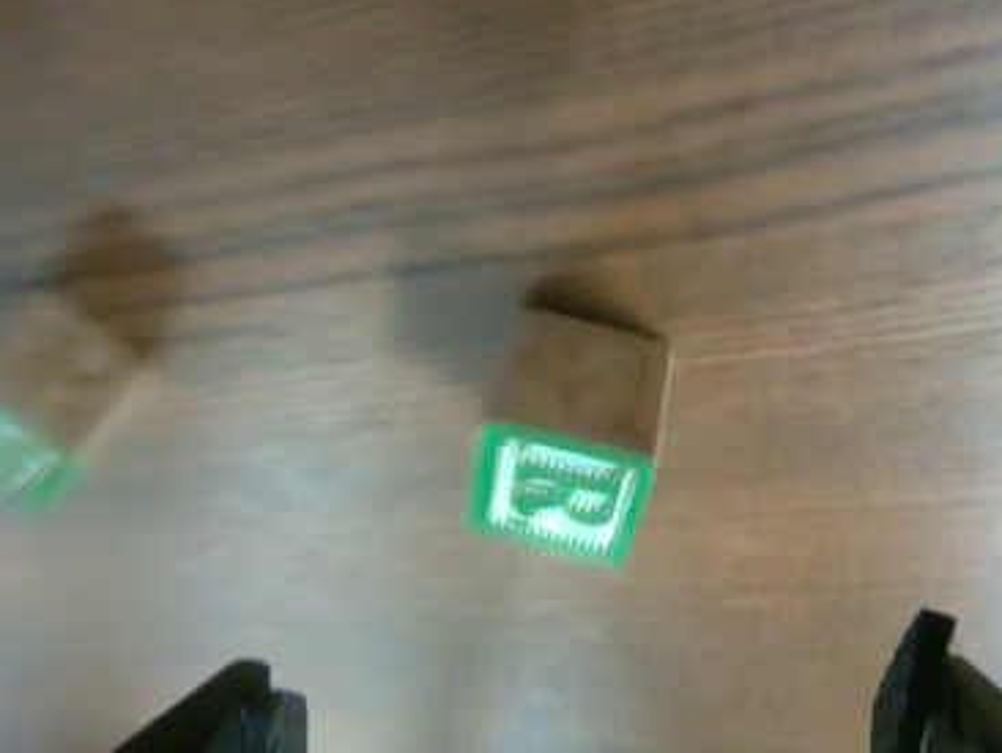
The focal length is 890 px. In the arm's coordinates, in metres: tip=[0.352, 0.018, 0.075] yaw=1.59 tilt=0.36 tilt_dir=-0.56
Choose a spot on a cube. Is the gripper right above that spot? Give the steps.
Cube: at (576, 420)
Spot straight below the gripper: (634, 291)
Offset right in the image ~ -0.006 m
Offset up in the image ~ -0.016 m
Image right, in the arm's axes = (cos(yaw), sin(yaw)) = (cos(1.59), sin(1.59)) = (-0.019, 1.000)
Image up, in the arm's axes = (-sin(yaw), cos(yaw)) = (-1.000, -0.019)
Move = offset right * image right + offset up * image up = -0.006 * (-0.019, 1.000) + (-0.016) * (-1.000, -0.019) = (0.016, -0.006) m
Target = tip + move = (0.352, 0.018) + (0.016, -0.006) = (0.368, 0.012) m
Length of the move = sqrt(0.016**2 + (-0.006)**2) = 0.017 m
Lined up (within 0.02 m)? 0.017 < 0.02, so yes
